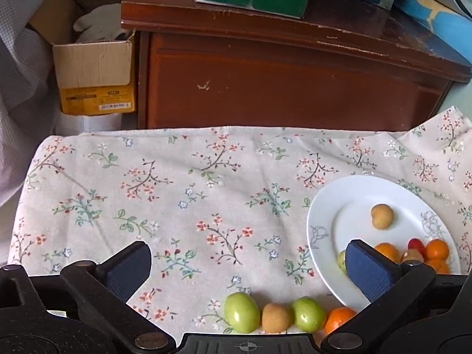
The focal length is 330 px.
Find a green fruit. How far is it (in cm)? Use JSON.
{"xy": [242, 311], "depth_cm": 24.5}
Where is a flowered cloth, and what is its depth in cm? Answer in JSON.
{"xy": [204, 187], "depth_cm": 35.7}
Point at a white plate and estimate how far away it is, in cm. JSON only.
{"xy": [325, 213], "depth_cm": 35.2}
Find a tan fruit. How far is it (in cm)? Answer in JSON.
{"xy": [275, 317], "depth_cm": 24.7}
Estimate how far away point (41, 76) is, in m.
0.42
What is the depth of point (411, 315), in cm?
7.3
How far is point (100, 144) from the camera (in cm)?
35.9
